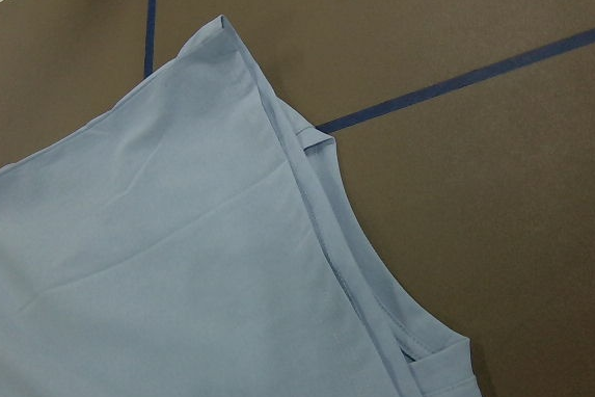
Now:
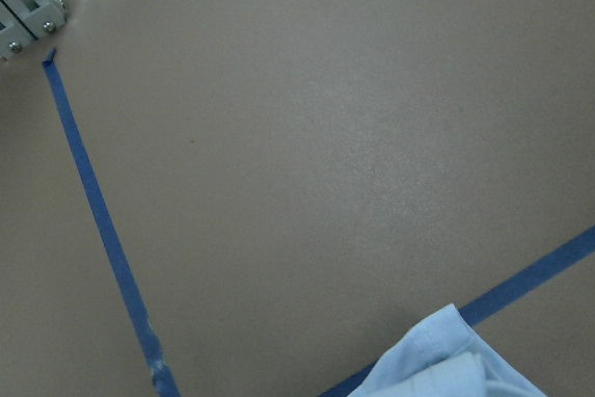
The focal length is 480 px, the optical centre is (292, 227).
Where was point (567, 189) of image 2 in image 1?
[410, 69]
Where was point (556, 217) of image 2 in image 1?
[391, 86]
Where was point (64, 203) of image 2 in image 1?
[134, 36]
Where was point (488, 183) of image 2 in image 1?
[366, 58]
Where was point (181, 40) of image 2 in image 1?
out of view
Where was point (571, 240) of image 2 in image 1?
[391, 102]
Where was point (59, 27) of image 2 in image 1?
out of view
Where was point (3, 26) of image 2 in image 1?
out of view
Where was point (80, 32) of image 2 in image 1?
out of view
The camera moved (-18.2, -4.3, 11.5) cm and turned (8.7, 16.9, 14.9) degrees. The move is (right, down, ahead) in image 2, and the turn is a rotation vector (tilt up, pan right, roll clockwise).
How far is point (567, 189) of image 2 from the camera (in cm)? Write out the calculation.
In image 1: (410, 69)
Lens distortion: small
Corrected for the turn = (410, 69) rotated by (-8.7, -16.9, -14.9) degrees = (233, 143)
Disparity in x = 233 - 567 = -334 px
Pixels from centre = 233 - 292 = -59 px
Depth = (focal length * move right - pixels from centre * move ahead) / disparity = (480 * (-18.2) - (-59) * 11.5) / (-334) = (-8736 - (-678.5)) / (-334) = -8057.5 / (-334) = 24.1 cm
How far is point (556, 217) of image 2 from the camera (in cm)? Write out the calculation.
In image 1: (391, 86)
Lens distortion: small
Corrected for the turn = (391, 86) rotated by (-8.7, -16.9, -14.9) degrees = (220, 161)
Disparity in x = 220 - 556 = -336 px
Pixels from centre = 220 - 292 = -72 px
Depth = (focal length * move right - pixels from centre * move ahead) / disparity = (480 * (-18.2) - (-72) * 11.5) / (-336) = (-8736 - (-828)) / (-336) = -7908 / (-336) = 23.5 cm
